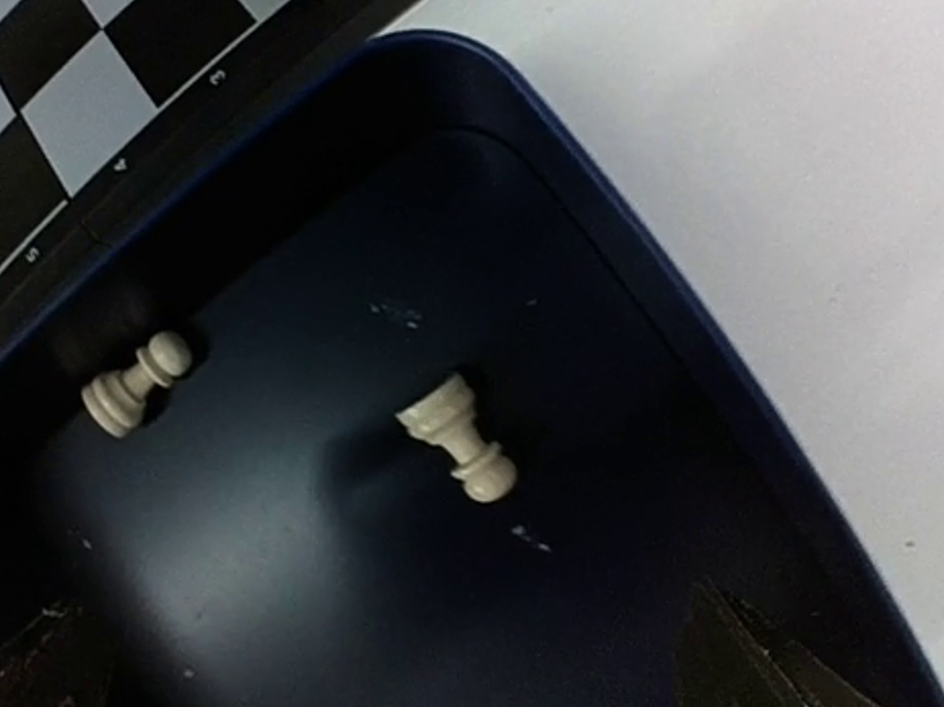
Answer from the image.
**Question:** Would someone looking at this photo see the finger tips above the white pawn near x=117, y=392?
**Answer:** no

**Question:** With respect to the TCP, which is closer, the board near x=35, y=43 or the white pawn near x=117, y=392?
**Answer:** white pawn

